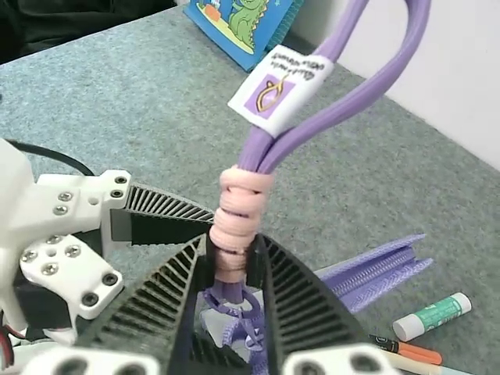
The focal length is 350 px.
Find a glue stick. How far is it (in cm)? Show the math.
Position in the image: (433, 316)
Edges: (394, 334), (469, 300)
Size in pixels = √((469 − 394)² + (334 − 300)²) = 82 px
True size ≈ 8.6 cm
Distance = focal length × true size / size in pixels = 350 × 8.6 / 82 = 36.7 cm
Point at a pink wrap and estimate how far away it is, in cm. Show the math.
Position in the image: (234, 226)
Edges: (213, 219), (258, 231)
Size in pixels = √((258 − 213)² + (231 − 219)²) = 47 px
True size ≈ 1.6 cm
Distance = focal length × true size / size in pixels = 350 × 1.6 / 47 = 11.9 cm
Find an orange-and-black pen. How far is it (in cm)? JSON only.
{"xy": [406, 348], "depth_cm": 33.7}
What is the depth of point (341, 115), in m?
0.111
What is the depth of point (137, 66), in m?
0.607
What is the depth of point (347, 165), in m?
0.489
